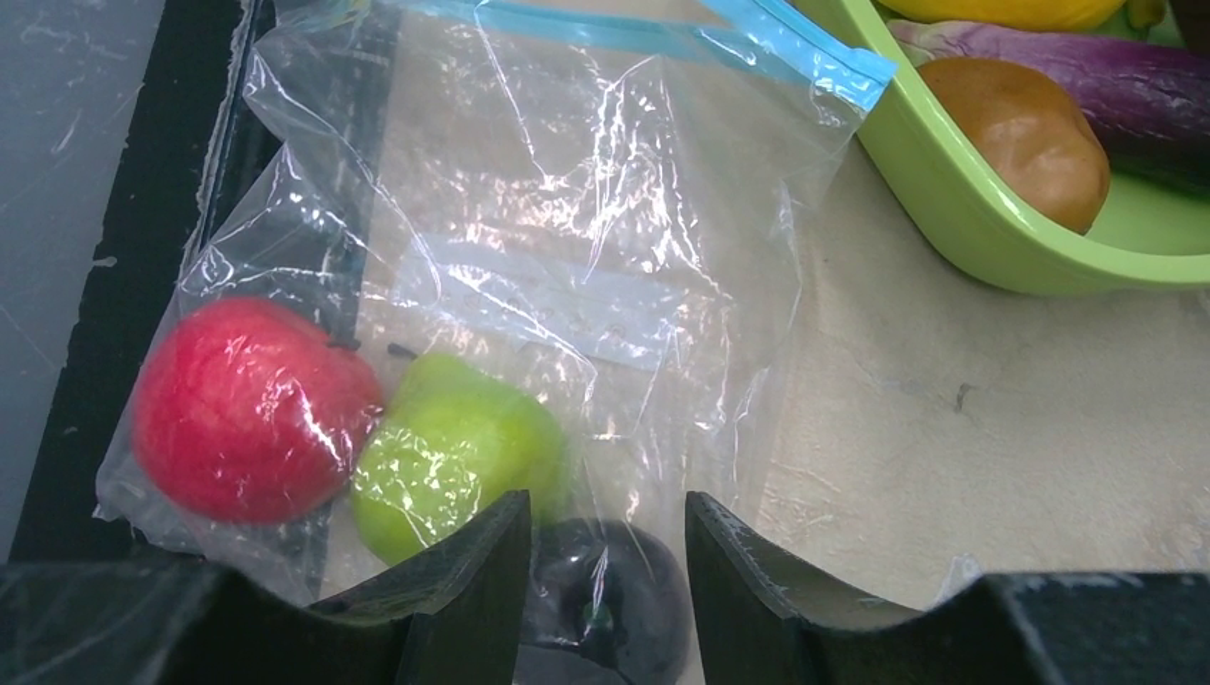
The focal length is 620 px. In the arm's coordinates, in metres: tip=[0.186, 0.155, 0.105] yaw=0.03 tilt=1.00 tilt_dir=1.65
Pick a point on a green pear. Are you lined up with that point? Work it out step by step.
Green pear: pixel (468, 441)
Where the gripper would land if lowered straight down: (626, 508)
Offset right in the picture ~ -0.046 m
Offset up in the picture ~ 0.019 m
Picture right, in the arm's axes = (cos(yaw), sin(yaw)) = (cos(0.03), sin(0.03)) = (1.000, 0.030)
Picture up, in the arm's axes = (-sin(yaw), cos(yaw)) = (-0.030, 1.000)
Move = offset right * picture right + offset up * picture up = -0.046 * (1.000, 0.030) + 0.019 * (-0.030, 1.000) = (-0.047, 0.018) m
Target = tip + move = (0.186, 0.155) + (-0.047, 0.018) = (0.139, 0.173) m
Distance to move = sqrt((-0.047)**2 + 0.018**2) = 0.050 m
Lined up (within 0.02 m)? 0.050 >= 0.02, so no
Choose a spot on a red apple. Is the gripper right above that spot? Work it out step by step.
Red apple: pixel (258, 400)
Where the gripper would land if lowered straight down: (626, 508)
Offset right in the picture ~ -0.110 m
Offset up in the picture ~ 0.031 m
Picture right, in the arm's axes = (cos(yaw), sin(yaw)) = (cos(0.03), sin(0.03)) = (1.000, 0.030)
Picture up, in the arm's axes = (-sin(yaw), cos(yaw)) = (-0.030, 1.000)
Move = offset right * picture right + offset up * picture up = -0.110 * (1.000, 0.030) + 0.031 * (-0.030, 1.000) = (-0.111, 0.028) m
Target = tip + move = (0.186, 0.155) + (-0.111, 0.028) = (0.075, 0.183) m
Distance to move = sqrt((-0.111)**2 + 0.028**2) = 0.114 m
Lined up (within 0.02 m)? 0.114 >= 0.02, so no
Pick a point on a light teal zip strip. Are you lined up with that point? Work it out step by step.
Light teal zip strip: pixel (846, 72)
Where the gripper would land if lowered straight down: (626, 508)
Offset right in the picture ~ 0.071 m
Offset up in the picture ~ 0.123 m
Picture right, in the arm's axes = (cos(yaw), sin(yaw)) = (cos(0.03), sin(0.03)) = (1.000, 0.030)
Picture up, in the arm's axes = (-sin(yaw), cos(yaw)) = (-0.030, 1.000)
Move = offset right * picture right + offset up * picture up = 0.071 * (1.000, 0.030) + 0.123 * (-0.030, 1.000) = (0.067, 0.125) m
Target = tip + move = (0.186, 0.155) + (0.067, 0.125) = (0.253, 0.280) m
Distance to move = sqrt(0.067**2 + 0.125**2) = 0.142 m
Lined up (within 0.02 m)? 0.142 >= 0.02, so no
